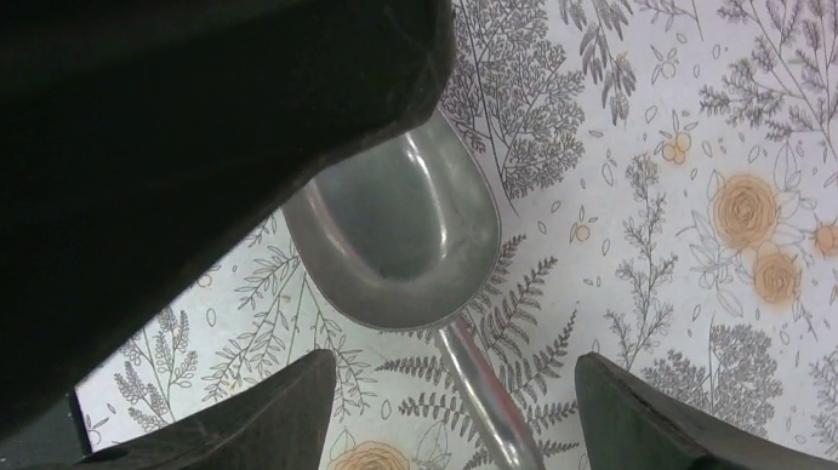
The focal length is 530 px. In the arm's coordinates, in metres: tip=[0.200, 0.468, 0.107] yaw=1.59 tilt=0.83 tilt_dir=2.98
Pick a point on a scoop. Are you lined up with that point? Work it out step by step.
Scoop: at (391, 217)
Going straight down, the gripper lands at: (425, 327)
Offset right in the picture ≈ -0.011 m
Offset up in the picture ≈ 0.046 m
Picture right, in the arm's axes = (cos(yaw), sin(yaw)) = (cos(1.59), sin(1.59)) = (-0.019, 1.000)
Picture up, in the arm's axes = (-sin(yaw), cos(yaw)) = (-1.000, -0.019)
Move = offset right × picture right + offset up × picture up = -0.011 × (-0.019, 1.000) + 0.046 × (-1.000, -0.019) = (-0.046, -0.012) m
New position = tip + move = (0.200, 0.468) + (-0.046, -0.012) = (0.154, 0.456) m
Distance to move = √((-0.046)² + (-0.012)²) = 0.048 m
Lined up (within 0.02 m)? 0.048 ≥ 0.02, so no
